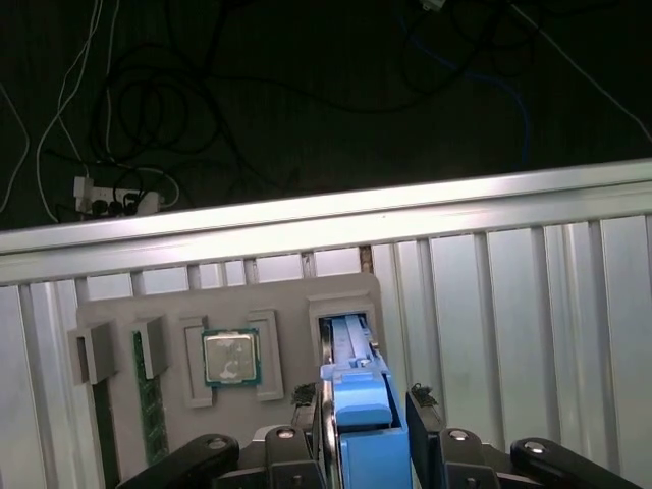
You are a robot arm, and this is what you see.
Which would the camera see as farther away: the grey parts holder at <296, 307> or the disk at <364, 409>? The grey parts holder.
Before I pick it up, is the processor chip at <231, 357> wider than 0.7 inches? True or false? True.
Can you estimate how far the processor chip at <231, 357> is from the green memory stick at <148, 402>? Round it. 2 inches.
